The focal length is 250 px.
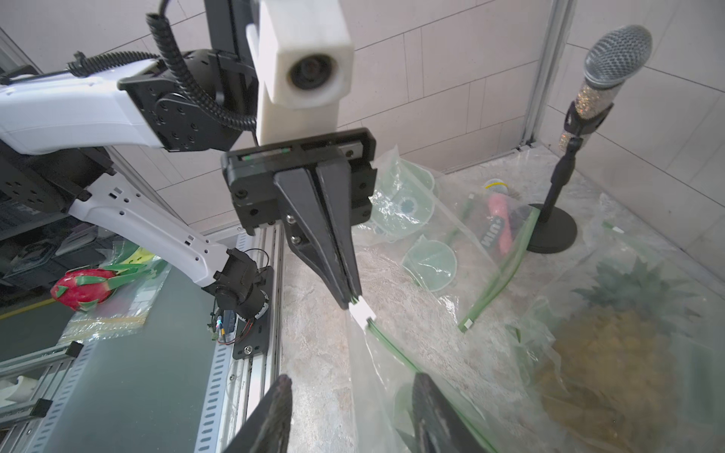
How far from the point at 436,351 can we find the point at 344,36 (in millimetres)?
436

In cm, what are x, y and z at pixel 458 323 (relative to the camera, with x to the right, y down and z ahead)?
(18.8, 13.6, 44.4)

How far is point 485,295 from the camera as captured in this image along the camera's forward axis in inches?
17.97

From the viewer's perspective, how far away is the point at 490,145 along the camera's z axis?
0.745 m

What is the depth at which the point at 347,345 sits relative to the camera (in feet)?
1.530

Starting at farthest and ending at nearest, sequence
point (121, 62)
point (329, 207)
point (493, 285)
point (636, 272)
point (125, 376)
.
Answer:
point (125, 376) > point (493, 285) > point (636, 272) > point (121, 62) > point (329, 207)

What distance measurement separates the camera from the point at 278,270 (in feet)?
2.053

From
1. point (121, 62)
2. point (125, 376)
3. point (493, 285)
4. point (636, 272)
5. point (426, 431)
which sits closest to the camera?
point (426, 431)

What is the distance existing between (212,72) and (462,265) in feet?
1.597

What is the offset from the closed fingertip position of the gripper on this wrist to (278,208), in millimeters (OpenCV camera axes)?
(-55, -72, 91)

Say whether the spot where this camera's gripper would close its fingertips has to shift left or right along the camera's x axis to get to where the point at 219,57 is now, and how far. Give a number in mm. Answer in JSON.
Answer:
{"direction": "left", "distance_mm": 99}

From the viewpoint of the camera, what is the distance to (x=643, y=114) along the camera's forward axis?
1.436 ft

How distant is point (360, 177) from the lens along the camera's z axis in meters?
0.191

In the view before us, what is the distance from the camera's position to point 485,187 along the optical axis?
0.567 m

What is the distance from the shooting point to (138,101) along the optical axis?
8.20 inches

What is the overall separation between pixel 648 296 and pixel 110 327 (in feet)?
3.449

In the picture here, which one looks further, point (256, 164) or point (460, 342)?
point (460, 342)

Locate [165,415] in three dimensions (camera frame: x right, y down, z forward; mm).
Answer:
(-346, 303, 471)

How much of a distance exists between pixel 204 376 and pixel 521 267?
647 millimetres

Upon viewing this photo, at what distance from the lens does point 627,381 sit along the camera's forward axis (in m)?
0.256

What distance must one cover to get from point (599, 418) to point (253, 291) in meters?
0.521

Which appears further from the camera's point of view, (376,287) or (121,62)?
(376,287)

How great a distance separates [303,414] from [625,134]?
74.5cm

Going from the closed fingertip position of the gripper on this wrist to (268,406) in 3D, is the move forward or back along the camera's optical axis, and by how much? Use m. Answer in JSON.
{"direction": "back", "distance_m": 0.020}

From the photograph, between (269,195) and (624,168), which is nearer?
(269,195)

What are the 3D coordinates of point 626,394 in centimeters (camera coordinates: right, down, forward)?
(27.3, 14.2, 25.1)

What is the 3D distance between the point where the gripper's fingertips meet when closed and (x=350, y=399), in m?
0.368
